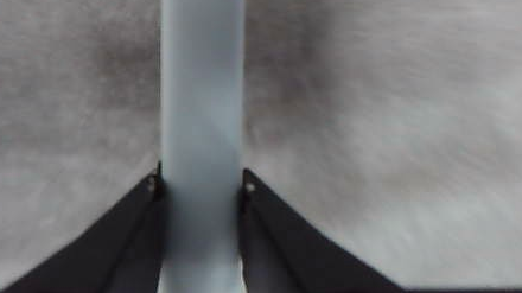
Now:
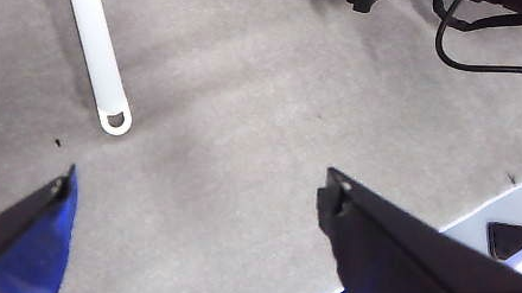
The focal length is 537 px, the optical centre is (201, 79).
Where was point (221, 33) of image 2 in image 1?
[461, 66]
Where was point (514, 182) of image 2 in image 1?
out of view
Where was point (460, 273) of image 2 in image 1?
on the gripper
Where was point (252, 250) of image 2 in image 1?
out of view
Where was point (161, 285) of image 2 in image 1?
out of view
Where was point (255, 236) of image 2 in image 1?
out of view
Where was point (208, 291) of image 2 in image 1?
out of view
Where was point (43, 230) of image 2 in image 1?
on the gripper
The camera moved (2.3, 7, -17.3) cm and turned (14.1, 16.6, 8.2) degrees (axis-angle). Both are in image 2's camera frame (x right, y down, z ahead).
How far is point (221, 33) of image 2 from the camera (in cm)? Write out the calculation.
In image 1: (461, 66)
Lens distortion: small
Corrected for the turn = (461, 66) rotated by (-14.1, -16.6, -8.2) degrees = (296, 172)
Parallax in y = 172 - 33 = 139 px
Pixels from centre = 172 - 79 = 93 px
Depth = (focal length × move down - pixels from centre × move ahead) / parallax = (537 × 7 - 93 × (-17.3)) / 139 = (3759 - (-1608.9)) / 139 = 5367.9 / 139 = 38.6 cm
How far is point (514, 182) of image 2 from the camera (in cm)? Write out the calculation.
In image 1: out of view, so can't triangulate
Depth ≈ 39.0 cm
